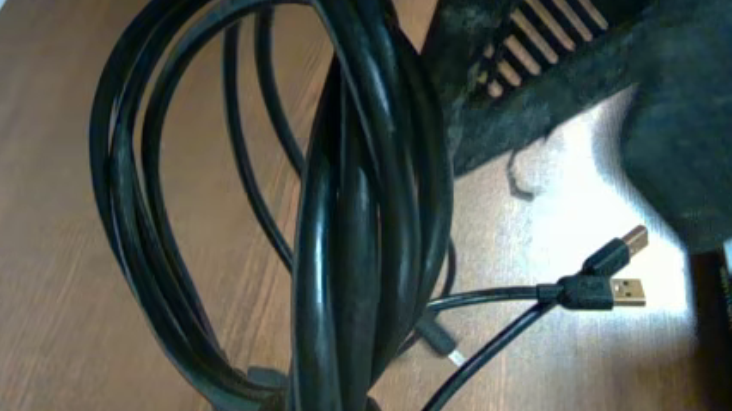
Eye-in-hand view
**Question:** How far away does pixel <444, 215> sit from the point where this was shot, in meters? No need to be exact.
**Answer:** 0.10

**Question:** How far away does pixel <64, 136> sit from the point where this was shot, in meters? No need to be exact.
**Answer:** 0.54

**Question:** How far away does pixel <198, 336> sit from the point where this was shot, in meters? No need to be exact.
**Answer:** 0.13

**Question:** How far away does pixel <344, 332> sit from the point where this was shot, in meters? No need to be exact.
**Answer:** 0.09

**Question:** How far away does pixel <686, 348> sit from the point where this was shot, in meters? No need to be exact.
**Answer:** 0.39

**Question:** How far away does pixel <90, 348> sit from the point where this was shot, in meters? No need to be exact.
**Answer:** 0.42

